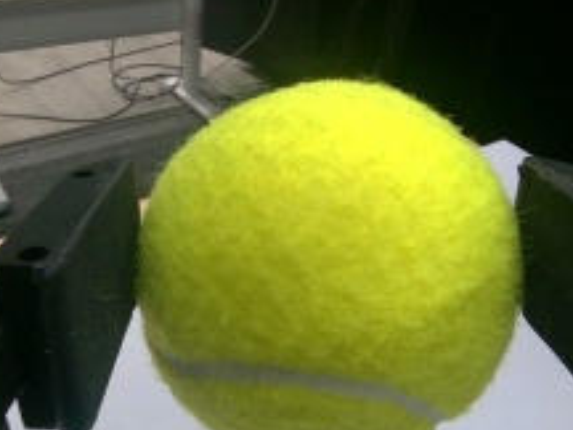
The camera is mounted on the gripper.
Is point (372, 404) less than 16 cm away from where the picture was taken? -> yes
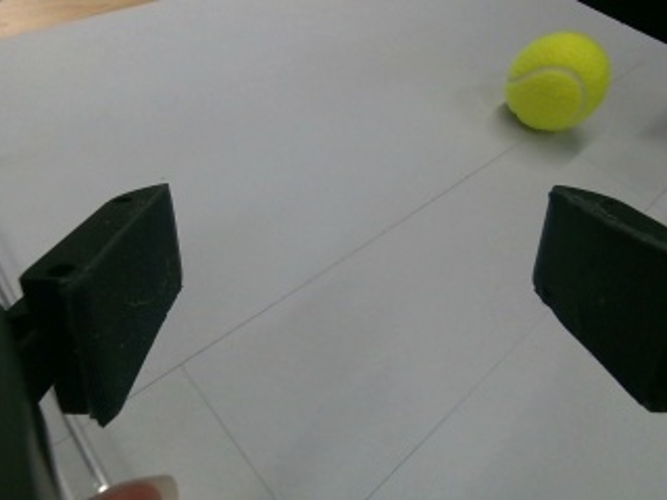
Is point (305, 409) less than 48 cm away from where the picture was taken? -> yes
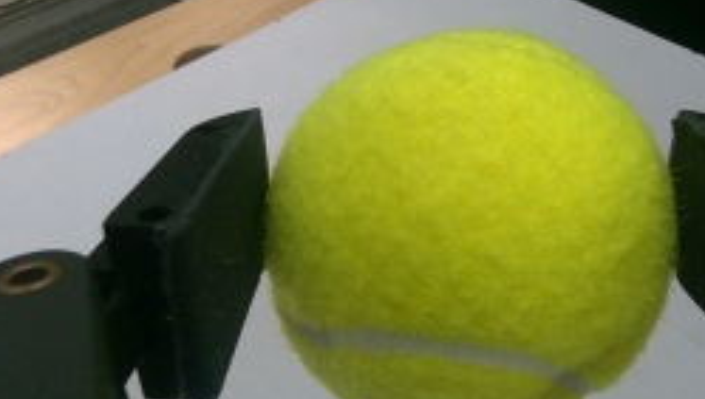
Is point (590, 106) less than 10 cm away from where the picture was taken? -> yes
